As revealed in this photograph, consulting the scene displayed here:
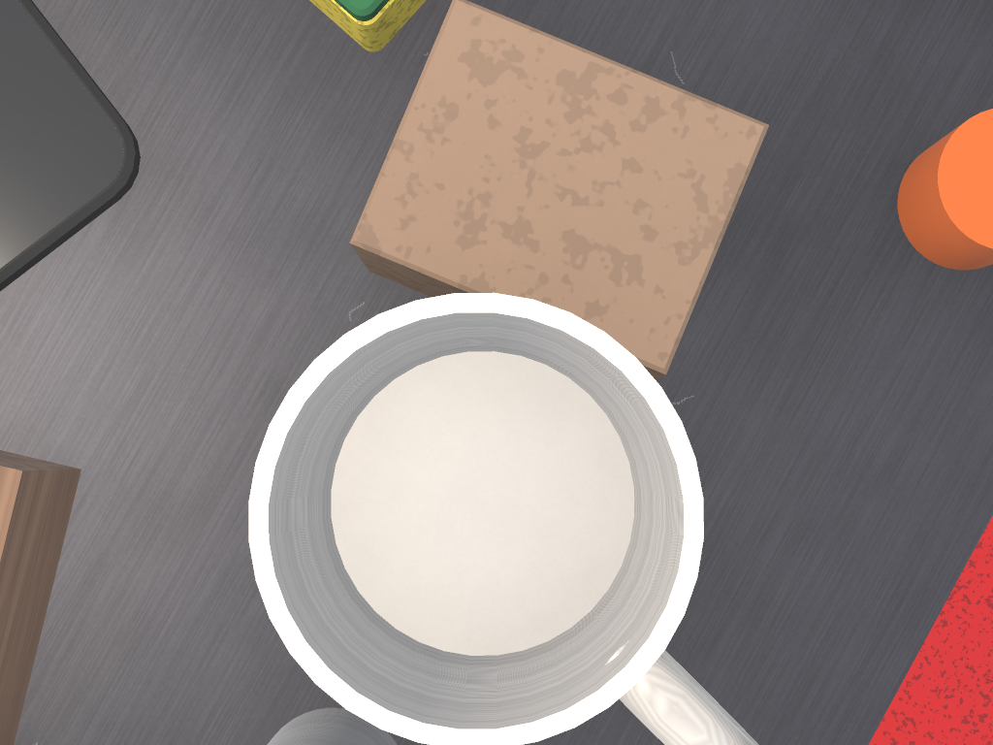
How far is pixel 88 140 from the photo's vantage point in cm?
34.4

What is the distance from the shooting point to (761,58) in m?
0.352

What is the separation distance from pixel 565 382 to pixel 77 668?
0.116 meters

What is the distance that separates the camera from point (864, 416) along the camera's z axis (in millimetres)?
349

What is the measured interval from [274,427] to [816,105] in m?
0.155

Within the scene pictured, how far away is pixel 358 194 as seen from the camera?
35.1 cm

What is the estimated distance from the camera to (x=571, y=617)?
343 millimetres

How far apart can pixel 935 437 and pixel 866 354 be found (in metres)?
0.022

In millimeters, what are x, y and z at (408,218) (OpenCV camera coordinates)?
(-16, -28, 303)

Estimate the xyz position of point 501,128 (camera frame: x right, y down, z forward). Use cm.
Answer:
(0.1, -4.4, 30.4)

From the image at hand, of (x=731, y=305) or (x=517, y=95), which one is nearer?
(x=517, y=95)

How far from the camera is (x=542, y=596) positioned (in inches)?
13.50

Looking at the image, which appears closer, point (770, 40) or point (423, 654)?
point (423, 654)

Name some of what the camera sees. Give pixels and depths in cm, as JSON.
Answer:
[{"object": "box", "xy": [557, 182], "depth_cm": 30.3}]

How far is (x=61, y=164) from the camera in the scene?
0.343 m

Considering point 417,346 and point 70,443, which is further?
point 70,443

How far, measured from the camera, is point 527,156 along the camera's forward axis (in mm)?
303

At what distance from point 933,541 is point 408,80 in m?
0.145
